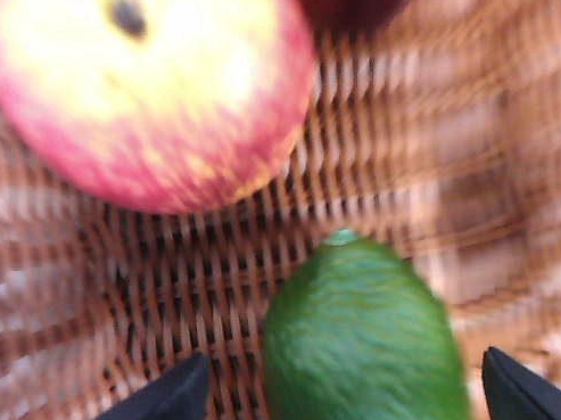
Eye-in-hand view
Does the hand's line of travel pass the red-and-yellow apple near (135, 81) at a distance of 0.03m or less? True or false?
False

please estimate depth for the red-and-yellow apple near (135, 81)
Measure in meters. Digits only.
0.102

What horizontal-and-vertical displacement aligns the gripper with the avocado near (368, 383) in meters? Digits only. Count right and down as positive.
(+0.004, +0.001)

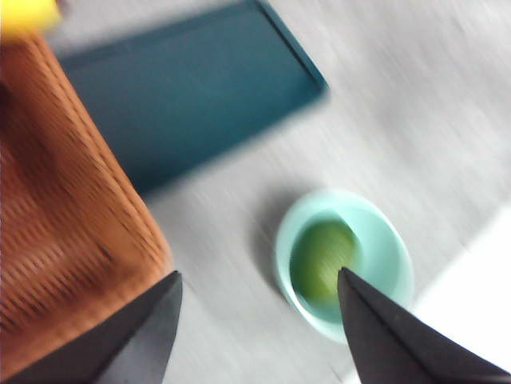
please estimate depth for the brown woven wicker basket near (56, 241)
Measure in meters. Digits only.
0.280

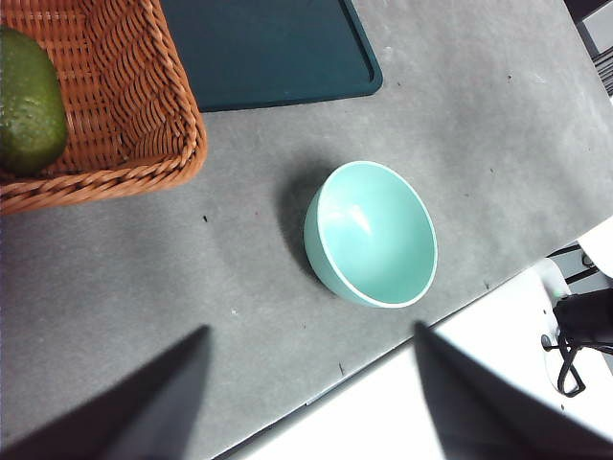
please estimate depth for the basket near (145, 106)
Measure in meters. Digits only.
0.285

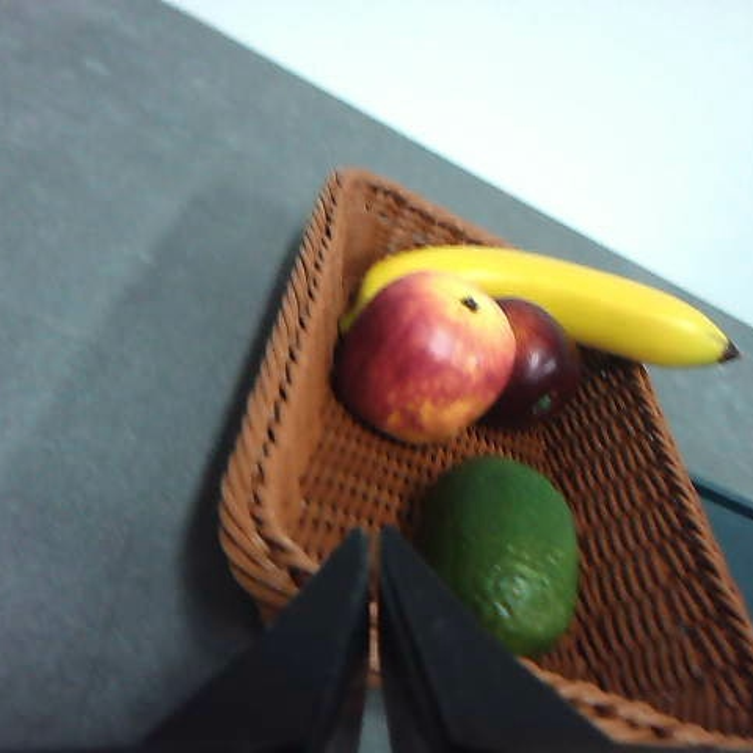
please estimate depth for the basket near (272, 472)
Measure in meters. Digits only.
0.192

